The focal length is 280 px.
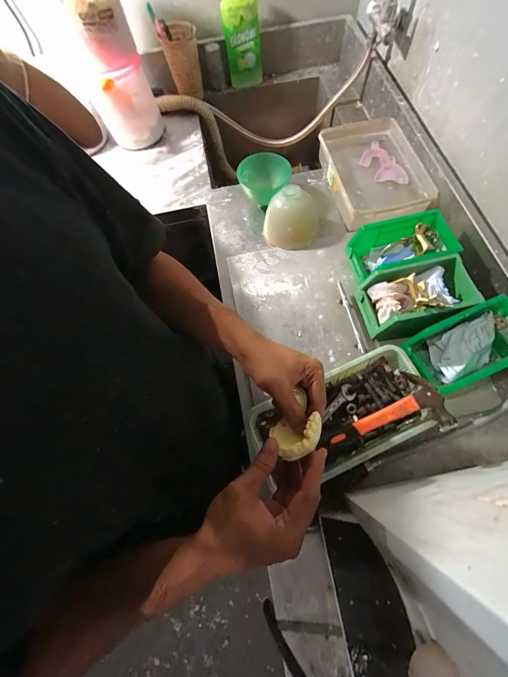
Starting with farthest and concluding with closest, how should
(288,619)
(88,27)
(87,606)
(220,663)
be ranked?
(220,663)
(88,27)
(288,619)
(87,606)

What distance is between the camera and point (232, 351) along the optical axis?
0.363 metres

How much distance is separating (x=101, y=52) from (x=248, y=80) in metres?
0.413

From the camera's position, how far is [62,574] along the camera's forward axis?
0.269 meters

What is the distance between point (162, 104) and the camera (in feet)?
2.681

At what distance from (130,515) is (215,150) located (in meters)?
1.057

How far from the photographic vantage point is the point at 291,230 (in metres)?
0.573

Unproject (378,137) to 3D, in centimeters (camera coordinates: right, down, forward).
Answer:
(31.1, -49.7, 66.2)

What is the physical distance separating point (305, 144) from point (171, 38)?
0.467 metres

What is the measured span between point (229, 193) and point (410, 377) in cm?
59.6

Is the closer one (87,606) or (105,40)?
(87,606)

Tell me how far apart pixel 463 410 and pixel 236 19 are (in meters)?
1.068

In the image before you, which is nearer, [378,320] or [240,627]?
[378,320]

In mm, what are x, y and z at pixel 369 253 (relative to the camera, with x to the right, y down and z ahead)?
(242, -178, 554)

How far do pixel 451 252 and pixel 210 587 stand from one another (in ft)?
4.767

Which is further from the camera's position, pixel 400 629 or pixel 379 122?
pixel 379 122

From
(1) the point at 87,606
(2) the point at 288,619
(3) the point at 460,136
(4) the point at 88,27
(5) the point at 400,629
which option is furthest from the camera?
(4) the point at 88,27

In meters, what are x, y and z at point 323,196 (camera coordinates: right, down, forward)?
(0.176, -0.350, 0.669)

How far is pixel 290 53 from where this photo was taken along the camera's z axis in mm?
869

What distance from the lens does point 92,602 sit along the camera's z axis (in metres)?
0.271

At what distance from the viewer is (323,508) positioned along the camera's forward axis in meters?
0.411

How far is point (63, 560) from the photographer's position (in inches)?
10.77

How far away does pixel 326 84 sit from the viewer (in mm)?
838
